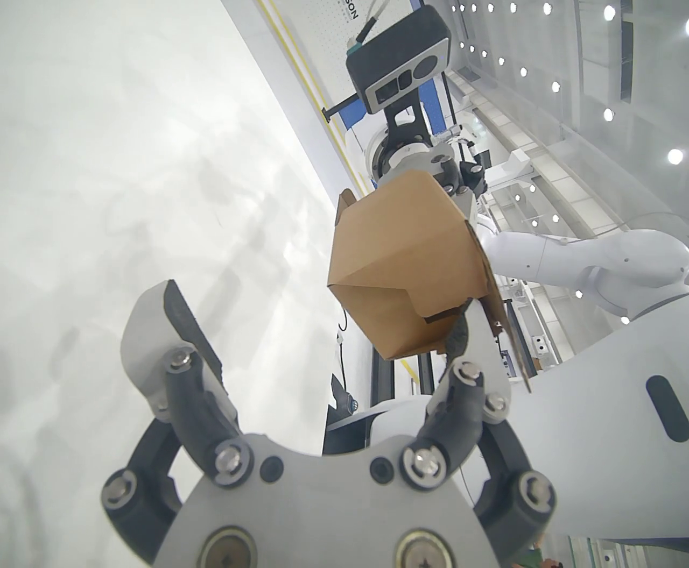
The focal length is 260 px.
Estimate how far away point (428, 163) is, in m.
0.216
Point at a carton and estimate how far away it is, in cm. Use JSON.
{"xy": [400, 269], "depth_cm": 12.7}
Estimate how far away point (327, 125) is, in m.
2.575
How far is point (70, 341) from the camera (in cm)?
15.1
